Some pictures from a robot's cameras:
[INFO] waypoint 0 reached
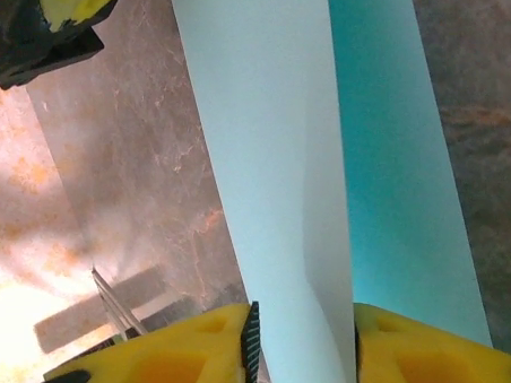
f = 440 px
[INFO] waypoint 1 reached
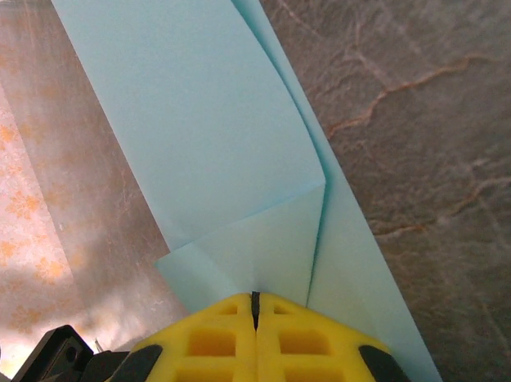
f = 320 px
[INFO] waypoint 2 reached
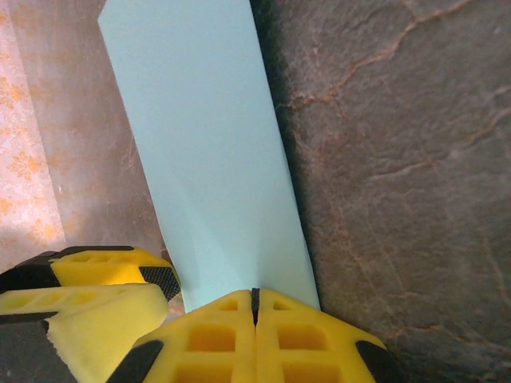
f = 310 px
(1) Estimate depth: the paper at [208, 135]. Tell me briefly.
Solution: The camera depth at the paper at [208, 135] is 10.6 cm.
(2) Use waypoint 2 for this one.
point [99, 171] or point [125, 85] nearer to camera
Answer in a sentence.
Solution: Of point [99, 171] and point [125, 85], the lower depth value goes to point [125, 85].
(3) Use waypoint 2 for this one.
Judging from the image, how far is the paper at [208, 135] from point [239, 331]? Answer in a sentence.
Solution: Point [239, 331] lies at a distance from the paper at [208, 135] of about 6.3 cm.
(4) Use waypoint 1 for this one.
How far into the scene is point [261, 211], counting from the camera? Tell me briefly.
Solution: From the lens, point [261, 211] is about 8.0 cm away.
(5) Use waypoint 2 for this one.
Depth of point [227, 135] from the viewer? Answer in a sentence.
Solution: The distance from the camera to point [227, 135] comes out to 9.6 cm.
